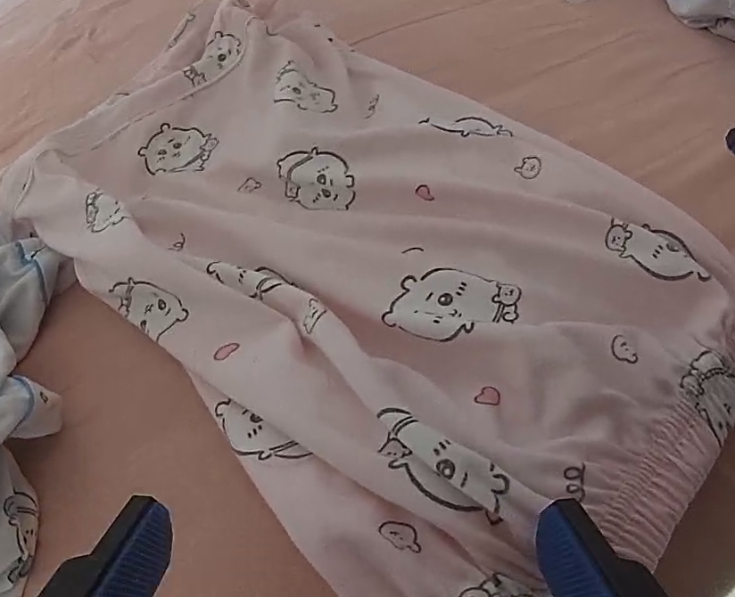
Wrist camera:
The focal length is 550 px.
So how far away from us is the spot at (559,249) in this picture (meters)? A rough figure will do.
0.18 m
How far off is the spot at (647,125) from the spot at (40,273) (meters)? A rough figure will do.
0.31 m
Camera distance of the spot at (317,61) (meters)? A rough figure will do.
0.29 m
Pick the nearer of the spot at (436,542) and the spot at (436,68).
the spot at (436,542)
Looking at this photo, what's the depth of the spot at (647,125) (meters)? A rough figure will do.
0.25 m
